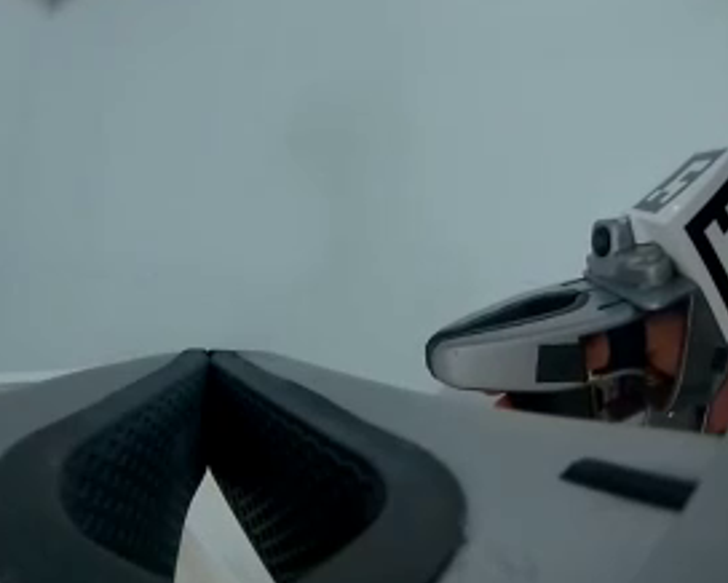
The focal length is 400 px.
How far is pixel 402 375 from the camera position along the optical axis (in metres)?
1.001

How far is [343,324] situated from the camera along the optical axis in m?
0.951

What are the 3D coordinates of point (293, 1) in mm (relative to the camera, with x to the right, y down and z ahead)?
(-122, -666, 777)

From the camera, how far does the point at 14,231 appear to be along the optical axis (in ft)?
2.527

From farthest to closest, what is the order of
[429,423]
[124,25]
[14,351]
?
[14,351], [124,25], [429,423]

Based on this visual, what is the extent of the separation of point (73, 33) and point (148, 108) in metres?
0.322

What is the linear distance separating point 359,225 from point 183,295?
1.412ft

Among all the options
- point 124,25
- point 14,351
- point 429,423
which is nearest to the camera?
point 429,423

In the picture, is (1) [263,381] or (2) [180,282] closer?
(1) [263,381]

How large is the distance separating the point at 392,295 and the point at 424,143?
344mm

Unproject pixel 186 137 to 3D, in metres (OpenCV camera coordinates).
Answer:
(-0.389, -0.338, 0.802)

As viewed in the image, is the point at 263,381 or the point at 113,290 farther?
the point at 113,290

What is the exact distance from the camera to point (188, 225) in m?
0.847

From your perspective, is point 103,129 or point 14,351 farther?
point 14,351

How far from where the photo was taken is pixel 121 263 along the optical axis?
0.839 meters

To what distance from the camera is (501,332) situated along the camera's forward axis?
22.4 cm

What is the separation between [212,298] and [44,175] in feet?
1.759

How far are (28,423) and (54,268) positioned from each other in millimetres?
1019

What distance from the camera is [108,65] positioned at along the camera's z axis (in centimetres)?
72.4

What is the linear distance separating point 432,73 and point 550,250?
0.493m

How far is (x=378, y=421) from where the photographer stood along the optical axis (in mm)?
83

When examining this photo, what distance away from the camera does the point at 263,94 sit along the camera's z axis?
0.813 metres

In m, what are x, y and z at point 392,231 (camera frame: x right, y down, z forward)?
(0.064, -0.130, 0.927)
